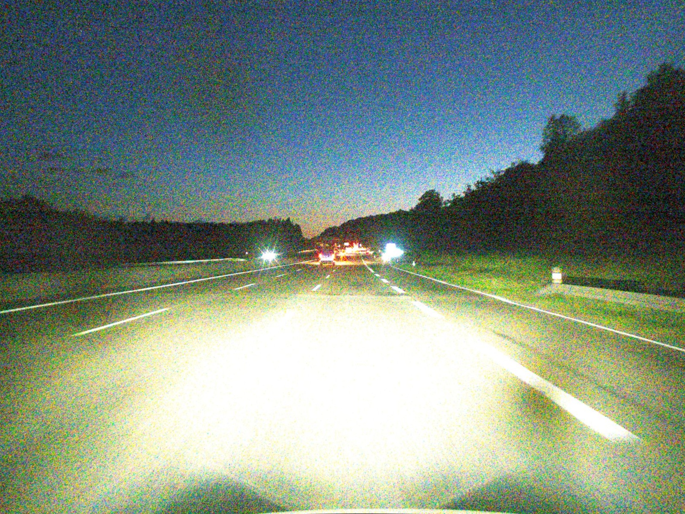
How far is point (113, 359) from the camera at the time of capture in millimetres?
10591

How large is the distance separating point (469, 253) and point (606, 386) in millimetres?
54553

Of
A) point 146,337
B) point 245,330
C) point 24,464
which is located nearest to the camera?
point 24,464

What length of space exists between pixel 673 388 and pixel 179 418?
19.1 feet

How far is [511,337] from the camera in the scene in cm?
1351

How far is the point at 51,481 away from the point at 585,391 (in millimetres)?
5946

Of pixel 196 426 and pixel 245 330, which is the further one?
pixel 245 330

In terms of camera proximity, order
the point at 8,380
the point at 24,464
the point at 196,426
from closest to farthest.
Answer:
1. the point at 24,464
2. the point at 196,426
3. the point at 8,380

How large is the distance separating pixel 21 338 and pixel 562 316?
13.1m

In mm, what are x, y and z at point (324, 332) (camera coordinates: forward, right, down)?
(14387, -377, 1490)

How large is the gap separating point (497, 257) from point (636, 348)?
131 feet

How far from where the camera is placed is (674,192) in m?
26.4

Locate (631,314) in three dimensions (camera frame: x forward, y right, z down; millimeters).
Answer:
(17624, 7441, 1405)

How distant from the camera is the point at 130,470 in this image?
17.1ft

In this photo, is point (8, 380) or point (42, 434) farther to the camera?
point (8, 380)

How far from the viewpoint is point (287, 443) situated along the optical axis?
5917 millimetres

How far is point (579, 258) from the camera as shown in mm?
32666

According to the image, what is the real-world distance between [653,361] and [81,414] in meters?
8.19

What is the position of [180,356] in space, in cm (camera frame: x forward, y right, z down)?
(1085, -253, 147)

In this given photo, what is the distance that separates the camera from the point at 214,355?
10.9m

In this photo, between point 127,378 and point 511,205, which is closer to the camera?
point 127,378

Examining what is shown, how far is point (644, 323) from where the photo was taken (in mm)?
15446

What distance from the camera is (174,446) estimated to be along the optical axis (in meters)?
5.82
